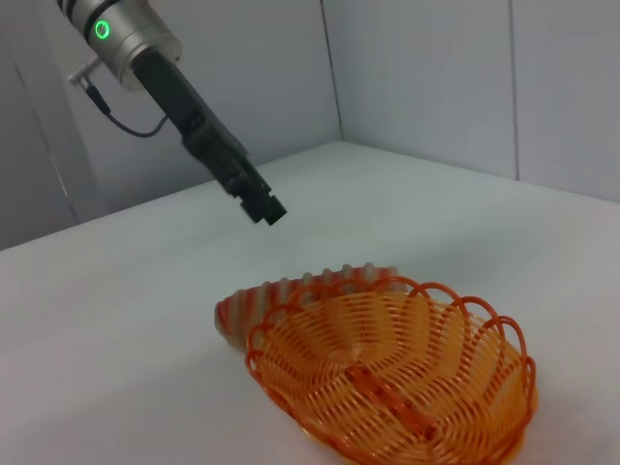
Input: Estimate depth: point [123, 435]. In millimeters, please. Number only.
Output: 382
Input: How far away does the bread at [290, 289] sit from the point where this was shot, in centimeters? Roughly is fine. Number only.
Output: 45
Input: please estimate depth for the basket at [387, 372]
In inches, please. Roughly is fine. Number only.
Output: 15
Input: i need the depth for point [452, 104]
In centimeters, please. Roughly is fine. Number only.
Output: 71
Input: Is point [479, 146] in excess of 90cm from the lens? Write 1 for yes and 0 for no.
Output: 0
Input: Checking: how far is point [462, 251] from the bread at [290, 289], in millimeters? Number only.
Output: 174
